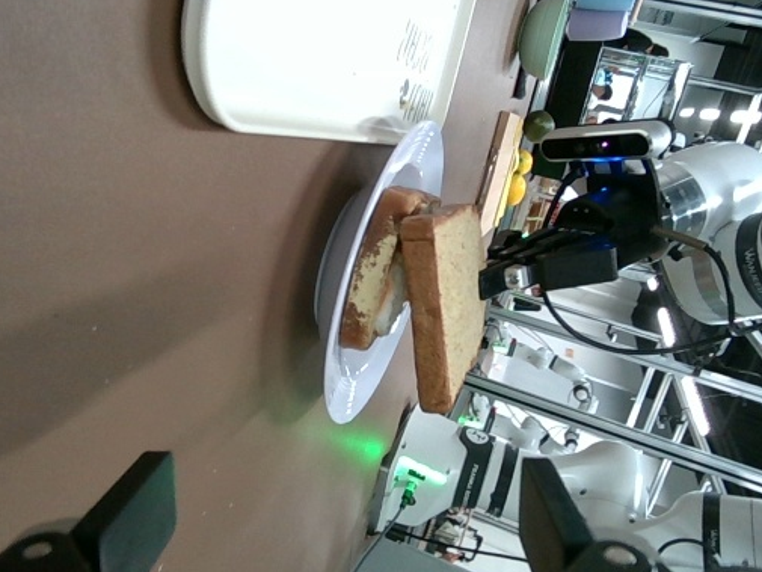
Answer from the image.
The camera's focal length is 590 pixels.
Where does the toast slice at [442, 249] lie, in cm, relative to the point between the gripper's closed fingertips? Use camera axes x right, y down, z forward. (4.4, -7.1, 17.4)
